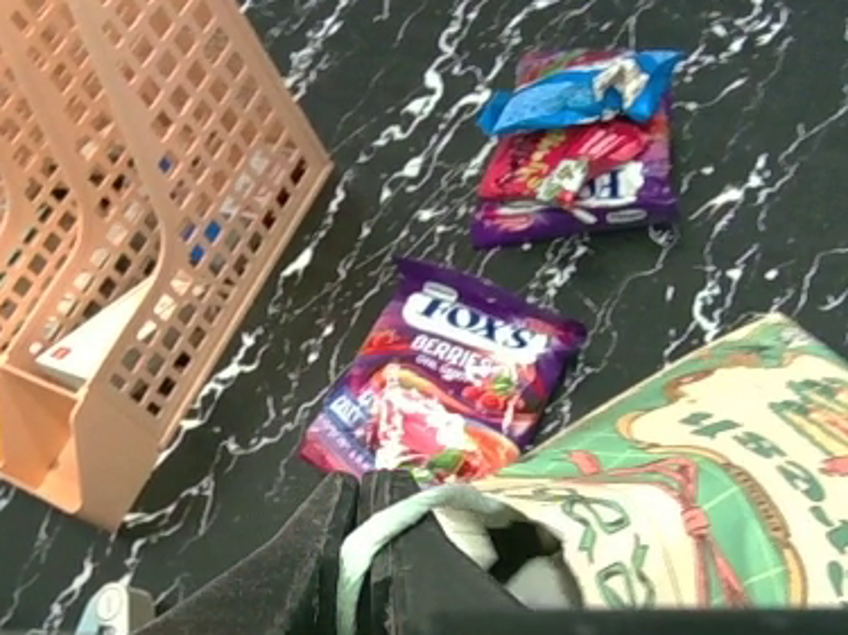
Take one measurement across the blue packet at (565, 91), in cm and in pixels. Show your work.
Real size ≈ 11.1 cm
Edges: (491, 98), (669, 83)
Size in the image = sqrt((669 - 491)^2 + (98 - 83)^2) = 179 px
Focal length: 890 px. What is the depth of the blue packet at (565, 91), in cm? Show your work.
Depth = focal length * real size / size in the image = 890 * 11.1 / 179 = 55.2 cm
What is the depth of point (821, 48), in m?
0.59
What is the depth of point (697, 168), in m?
0.58
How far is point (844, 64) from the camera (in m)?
0.58
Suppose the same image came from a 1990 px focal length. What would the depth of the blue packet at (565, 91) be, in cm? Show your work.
Depth = focal length * real size / size in the image = 1990 * 11.1 / 179 = 123.4 cm
